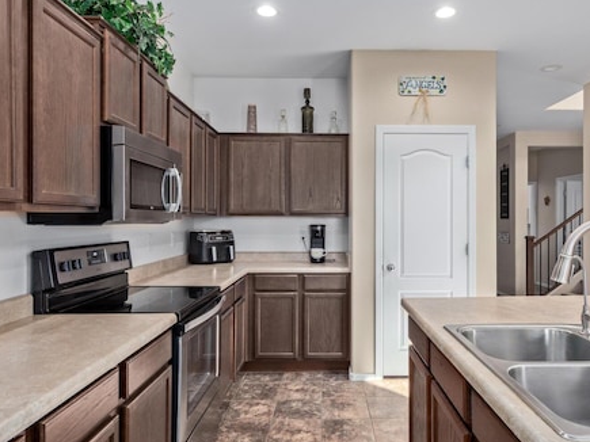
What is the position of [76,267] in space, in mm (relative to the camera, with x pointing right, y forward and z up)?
(-1035, 2159, -224)

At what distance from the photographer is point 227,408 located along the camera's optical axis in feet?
10.1

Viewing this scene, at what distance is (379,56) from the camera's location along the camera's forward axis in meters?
3.53

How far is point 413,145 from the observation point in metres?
3.51

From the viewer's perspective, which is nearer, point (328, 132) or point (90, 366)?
point (90, 366)

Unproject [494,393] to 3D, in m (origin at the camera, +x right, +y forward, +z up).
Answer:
(0.48, 0.98, -0.41)

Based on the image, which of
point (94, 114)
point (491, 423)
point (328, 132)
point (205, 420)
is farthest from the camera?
point (328, 132)

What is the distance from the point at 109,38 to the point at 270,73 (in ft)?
7.84

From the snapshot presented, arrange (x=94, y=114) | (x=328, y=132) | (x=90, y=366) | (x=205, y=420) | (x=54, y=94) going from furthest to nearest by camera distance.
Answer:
(x=328, y=132) → (x=205, y=420) → (x=94, y=114) → (x=54, y=94) → (x=90, y=366)

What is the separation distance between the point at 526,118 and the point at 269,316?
4.77 metres

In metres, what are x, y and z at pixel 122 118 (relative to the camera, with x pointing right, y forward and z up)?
(-0.80, 2.09, 0.48)

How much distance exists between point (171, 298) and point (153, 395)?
634mm

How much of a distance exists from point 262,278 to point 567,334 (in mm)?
2541

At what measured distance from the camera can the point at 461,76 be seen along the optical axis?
11.4 feet

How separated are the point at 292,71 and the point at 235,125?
0.78 meters

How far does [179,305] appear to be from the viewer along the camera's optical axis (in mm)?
2121

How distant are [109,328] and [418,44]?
2995mm

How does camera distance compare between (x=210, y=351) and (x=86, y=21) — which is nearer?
(x=86, y=21)

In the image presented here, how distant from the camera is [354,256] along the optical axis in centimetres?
358

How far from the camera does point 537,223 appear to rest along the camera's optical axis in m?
7.84

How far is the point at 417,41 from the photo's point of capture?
3300 mm

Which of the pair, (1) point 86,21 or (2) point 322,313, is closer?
(1) point 86,21

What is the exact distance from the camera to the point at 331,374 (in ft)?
12.0
